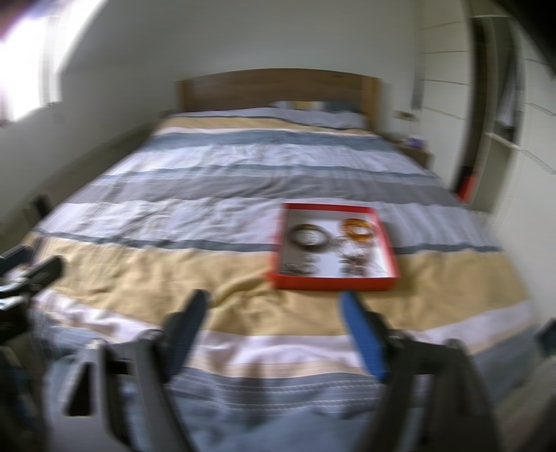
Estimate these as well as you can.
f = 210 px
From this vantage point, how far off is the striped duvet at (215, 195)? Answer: approximately 58.1 cm
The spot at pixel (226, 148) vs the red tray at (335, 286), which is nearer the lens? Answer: the red tray at (335, 286)
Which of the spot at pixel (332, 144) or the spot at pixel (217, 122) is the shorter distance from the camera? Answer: the spot at pixel (332, 144)
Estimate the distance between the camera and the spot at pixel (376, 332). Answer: approximately 7.3 cm
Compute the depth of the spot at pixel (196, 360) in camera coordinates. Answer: approximately 22.5 cm
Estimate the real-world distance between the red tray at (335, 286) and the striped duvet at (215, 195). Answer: approximately 41.6 cm
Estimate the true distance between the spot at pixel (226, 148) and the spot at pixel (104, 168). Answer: approximately 126.7 cm
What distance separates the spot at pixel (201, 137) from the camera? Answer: approximately 121.1 cm
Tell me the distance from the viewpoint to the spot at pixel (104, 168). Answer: approximately 131.9 cm
